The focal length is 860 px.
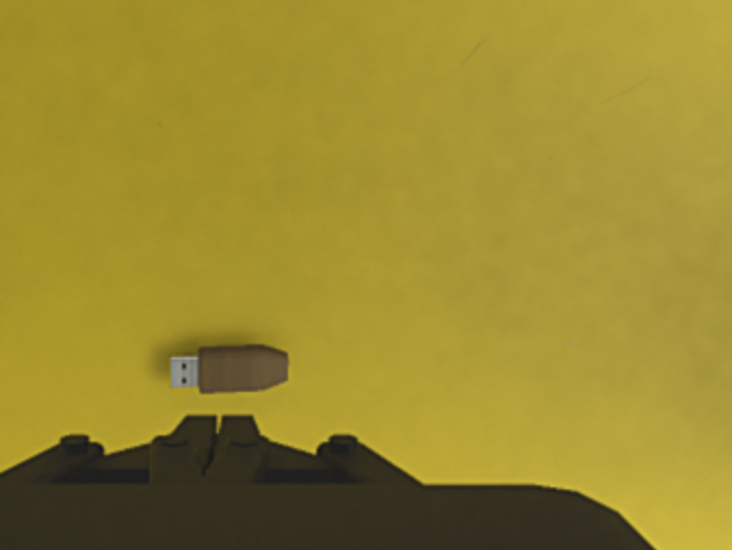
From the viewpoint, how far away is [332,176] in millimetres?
205

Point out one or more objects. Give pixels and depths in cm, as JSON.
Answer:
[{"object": "plug", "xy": [230, 369], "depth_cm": 20.5}]

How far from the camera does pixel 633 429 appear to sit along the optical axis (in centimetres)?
25.0

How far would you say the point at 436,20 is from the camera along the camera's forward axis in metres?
0.200

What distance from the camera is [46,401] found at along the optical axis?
0.202 metres

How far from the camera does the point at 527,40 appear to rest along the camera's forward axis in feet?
0.680

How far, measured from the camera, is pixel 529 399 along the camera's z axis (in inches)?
9.36

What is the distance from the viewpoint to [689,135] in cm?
22.7

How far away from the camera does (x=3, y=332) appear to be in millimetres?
195
